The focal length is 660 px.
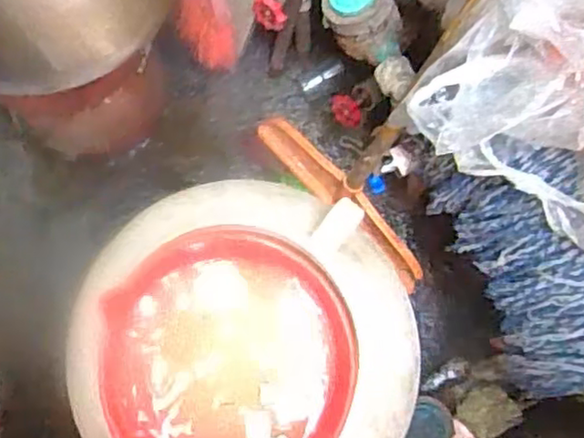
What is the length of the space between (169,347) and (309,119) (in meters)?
0.63

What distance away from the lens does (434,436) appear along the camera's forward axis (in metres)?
0.88

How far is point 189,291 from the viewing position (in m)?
0.54

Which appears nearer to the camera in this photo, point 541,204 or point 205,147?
point 541,204

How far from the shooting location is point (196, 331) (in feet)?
1.76

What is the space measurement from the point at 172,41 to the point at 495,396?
73.8cm

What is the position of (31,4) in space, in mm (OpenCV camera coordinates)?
(-226, -186, 547)

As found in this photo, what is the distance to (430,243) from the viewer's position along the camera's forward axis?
1.03 meters

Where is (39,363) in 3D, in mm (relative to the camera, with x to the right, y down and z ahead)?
(-418, 239, 1066)

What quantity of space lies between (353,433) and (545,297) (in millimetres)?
223

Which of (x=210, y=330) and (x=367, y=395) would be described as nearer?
(x=210, y=330)

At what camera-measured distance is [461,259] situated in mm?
1023

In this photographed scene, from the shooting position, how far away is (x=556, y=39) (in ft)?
1.77

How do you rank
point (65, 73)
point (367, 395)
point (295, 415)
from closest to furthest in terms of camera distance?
point (295, 415) → point (367, 395) → point (65, 73)

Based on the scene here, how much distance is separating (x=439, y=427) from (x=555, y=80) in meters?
0.51

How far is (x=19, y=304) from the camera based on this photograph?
1.08 meters

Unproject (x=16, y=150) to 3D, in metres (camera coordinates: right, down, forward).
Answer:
(-0.474, -0.117, 1.095)

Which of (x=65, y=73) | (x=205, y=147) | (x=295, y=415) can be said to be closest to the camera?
(x=295, y=415)

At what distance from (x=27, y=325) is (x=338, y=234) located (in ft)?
2.23

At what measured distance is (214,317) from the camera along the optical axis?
0.54 metres

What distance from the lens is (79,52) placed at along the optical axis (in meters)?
0.65

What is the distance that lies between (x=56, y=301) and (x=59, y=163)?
237 mm

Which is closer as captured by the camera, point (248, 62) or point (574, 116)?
point (574, 116)
